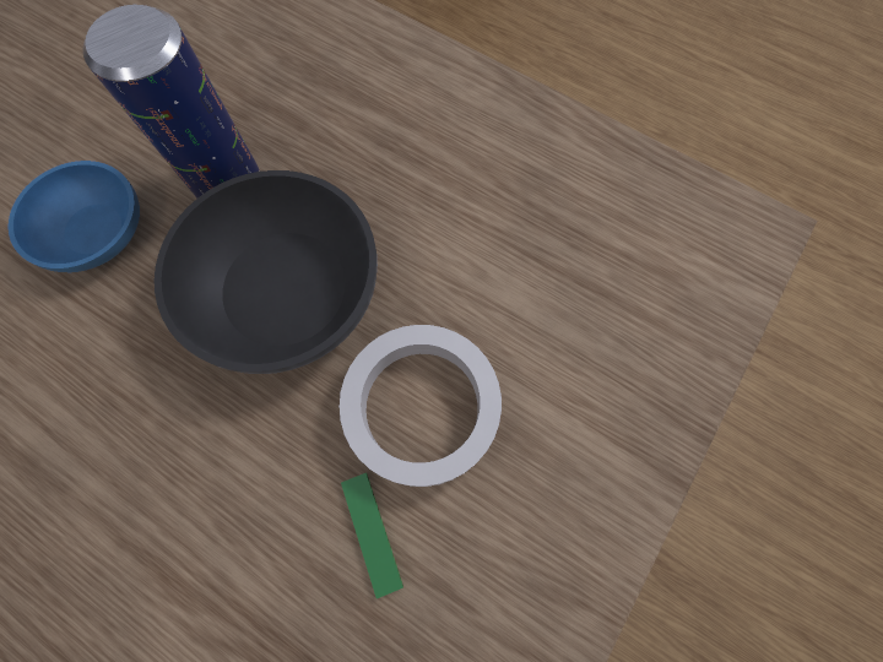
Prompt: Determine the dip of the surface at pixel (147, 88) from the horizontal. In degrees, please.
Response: 90°

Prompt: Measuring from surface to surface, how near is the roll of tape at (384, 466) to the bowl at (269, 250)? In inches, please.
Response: 0.5 inches

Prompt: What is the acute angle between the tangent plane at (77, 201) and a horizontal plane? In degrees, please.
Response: 27°

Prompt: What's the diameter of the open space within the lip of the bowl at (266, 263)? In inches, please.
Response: 5.3 inches

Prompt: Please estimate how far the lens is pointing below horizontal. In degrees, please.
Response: 72°

